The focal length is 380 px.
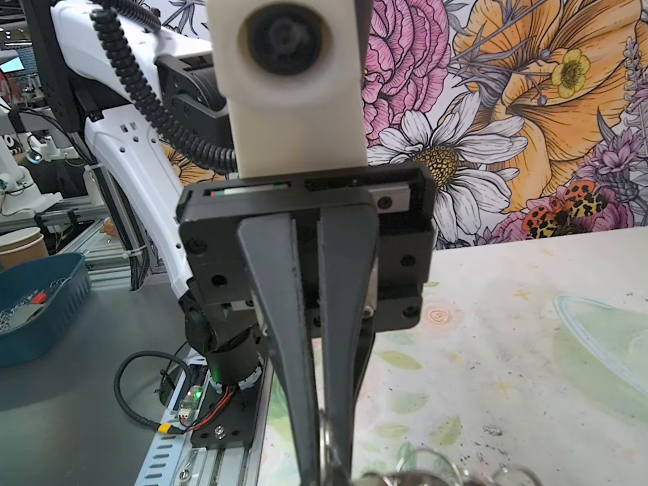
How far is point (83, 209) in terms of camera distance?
1116 millimetres

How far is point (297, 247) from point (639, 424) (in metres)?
0.437

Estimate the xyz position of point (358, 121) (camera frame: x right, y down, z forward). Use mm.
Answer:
(13, -41, 145)

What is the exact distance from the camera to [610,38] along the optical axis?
61.6 centimetres

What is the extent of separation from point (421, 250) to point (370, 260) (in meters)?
0.040

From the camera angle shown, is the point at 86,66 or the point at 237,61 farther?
the point at 86,66

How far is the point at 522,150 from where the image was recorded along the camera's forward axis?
68.8 cm

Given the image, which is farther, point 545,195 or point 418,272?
point 545,195

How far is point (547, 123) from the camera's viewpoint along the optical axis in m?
0.669

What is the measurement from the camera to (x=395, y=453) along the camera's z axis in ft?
1.234

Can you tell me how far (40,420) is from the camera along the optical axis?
472 mm

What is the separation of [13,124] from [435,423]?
0.769 metres

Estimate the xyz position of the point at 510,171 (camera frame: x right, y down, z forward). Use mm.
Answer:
(338, -118, 703)

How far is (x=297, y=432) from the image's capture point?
0.329 feet

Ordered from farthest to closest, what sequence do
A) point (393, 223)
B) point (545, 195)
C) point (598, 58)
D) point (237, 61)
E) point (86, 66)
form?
point (545, 195) → point (598, 58) → point (86, 66) → point (393, 223) → point (237, 61)

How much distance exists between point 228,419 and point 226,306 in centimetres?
30.7

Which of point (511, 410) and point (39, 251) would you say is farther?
point (39, 251)

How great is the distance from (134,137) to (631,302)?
659 mm

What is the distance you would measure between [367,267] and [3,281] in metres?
0.828

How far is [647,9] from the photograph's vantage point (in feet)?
1.973

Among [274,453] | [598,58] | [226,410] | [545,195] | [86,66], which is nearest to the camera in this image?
[86,66]

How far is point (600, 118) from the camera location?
0.667 meters

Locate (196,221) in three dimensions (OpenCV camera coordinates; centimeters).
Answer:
(-4.5, -0.6, 13.7)
